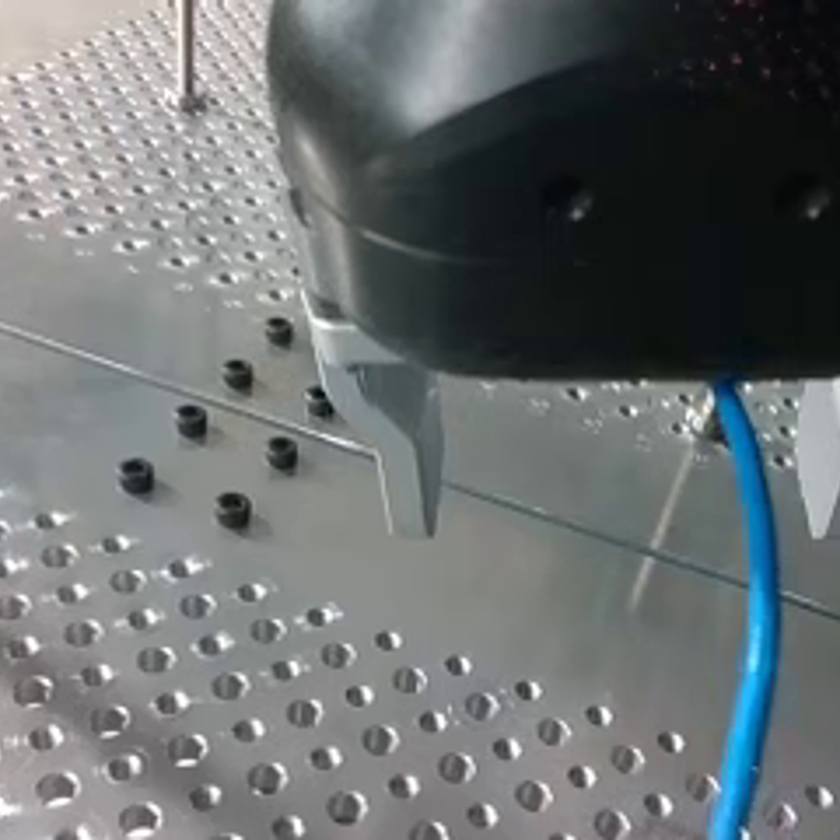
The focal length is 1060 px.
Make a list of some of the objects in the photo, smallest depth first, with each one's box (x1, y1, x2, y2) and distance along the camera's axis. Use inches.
black screw: [119, 458, 154, 494], 12.2 in
black screw: [214, 494, 252, 532], 12.3 in
black screw: [266, 438, 298, 472], 13.0 in
black screw: [175, 402, 206, 441], 13.1 in
black screw: [224, 360, 256, 392], 14.1 in
black screw: [266, 315, 294, 346], 15.0 in

